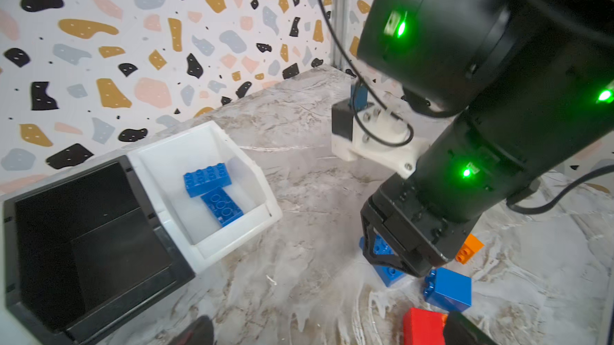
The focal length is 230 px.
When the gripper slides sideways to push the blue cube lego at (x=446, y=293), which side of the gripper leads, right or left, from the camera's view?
right

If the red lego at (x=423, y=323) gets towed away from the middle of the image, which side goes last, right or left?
left

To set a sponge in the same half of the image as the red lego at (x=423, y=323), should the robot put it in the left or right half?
right

